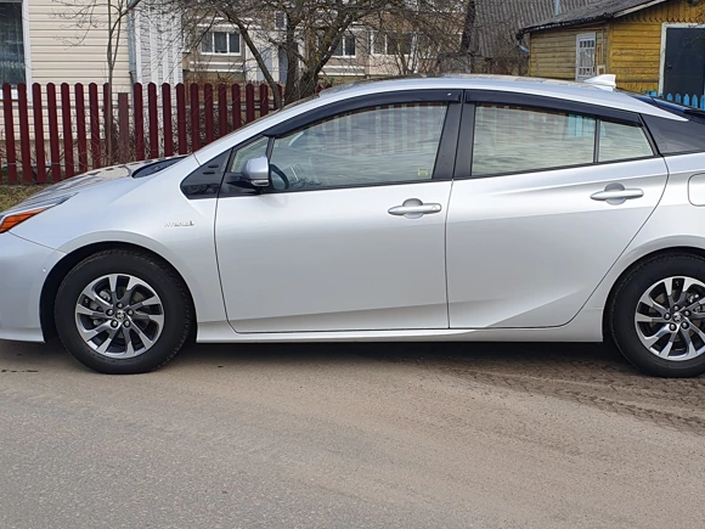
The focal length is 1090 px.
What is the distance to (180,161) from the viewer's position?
240 inches

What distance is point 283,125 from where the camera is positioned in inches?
235

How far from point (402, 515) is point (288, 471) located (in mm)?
638

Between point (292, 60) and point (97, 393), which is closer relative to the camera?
point (97, 393)

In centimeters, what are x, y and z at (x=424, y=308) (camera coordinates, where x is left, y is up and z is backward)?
(-39, -23, -582)

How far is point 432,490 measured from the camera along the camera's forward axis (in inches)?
172

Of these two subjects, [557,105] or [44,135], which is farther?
[44,135]

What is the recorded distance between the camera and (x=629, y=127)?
19.0ft

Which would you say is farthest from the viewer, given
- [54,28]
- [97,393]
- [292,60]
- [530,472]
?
[54,28]

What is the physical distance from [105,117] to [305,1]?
3313mm

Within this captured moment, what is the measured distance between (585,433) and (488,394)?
0.71 metres

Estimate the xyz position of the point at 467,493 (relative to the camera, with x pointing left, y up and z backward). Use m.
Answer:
(-0.46, -0.91, -4.35)

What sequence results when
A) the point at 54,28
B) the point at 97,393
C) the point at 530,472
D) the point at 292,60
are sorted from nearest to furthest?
the point at 530,472, the point at 97,393, the point at 292,60, the point at 54,28

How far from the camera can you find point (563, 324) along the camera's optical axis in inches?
227

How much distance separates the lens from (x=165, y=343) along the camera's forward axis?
5912mm

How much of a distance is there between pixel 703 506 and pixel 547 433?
97 cm

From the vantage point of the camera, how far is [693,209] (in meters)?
5.59

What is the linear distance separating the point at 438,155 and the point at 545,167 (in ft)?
1.90

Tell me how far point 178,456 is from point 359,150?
1965mm

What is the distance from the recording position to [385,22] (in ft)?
47.2

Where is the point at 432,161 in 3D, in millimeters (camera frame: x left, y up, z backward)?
(-428, 555, -5821)

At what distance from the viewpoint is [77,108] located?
14957mm

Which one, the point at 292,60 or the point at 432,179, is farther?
the point at 292,60
